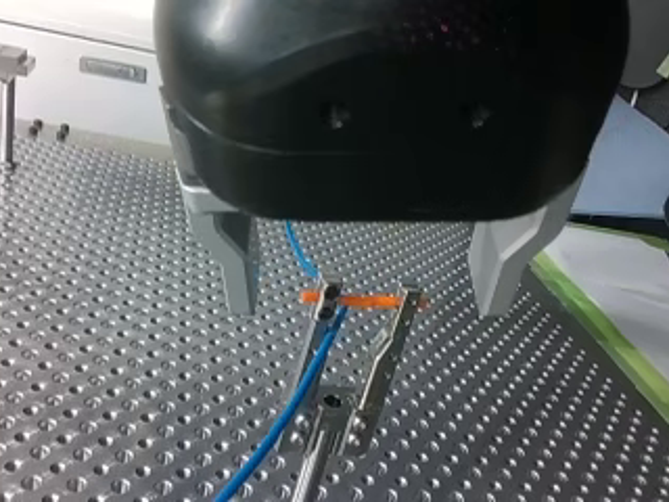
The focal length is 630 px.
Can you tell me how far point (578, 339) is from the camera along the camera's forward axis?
0.578 metres

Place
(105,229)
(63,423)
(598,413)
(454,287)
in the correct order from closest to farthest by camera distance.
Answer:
(63,423) → (598,413) → (105,229) → (454,287)

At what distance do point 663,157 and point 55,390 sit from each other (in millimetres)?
1117

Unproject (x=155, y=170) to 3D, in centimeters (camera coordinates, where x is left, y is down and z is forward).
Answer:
(19.7, -8.9, 69.9)

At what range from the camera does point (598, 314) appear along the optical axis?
2.098 ft

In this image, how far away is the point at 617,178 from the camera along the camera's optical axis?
106.3cm

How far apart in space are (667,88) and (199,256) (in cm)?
112.6

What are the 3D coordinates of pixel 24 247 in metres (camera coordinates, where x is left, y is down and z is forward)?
(0.237, -0.002, 0.481)

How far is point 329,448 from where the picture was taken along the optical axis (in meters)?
0.206

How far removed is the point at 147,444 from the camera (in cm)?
33.5

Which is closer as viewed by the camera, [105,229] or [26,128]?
[105,229]

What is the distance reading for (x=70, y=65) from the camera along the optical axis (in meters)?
1.136

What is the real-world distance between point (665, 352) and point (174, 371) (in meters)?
0.469

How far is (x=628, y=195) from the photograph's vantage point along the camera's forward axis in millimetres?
1021

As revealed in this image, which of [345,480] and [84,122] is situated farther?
[84,122]

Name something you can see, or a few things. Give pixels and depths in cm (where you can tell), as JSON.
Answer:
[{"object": "blue cable", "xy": [285, 415]}, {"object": "clip", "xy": [360, 302], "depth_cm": 18.3}]

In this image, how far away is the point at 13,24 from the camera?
3.585 ft

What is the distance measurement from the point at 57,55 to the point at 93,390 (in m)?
0.946
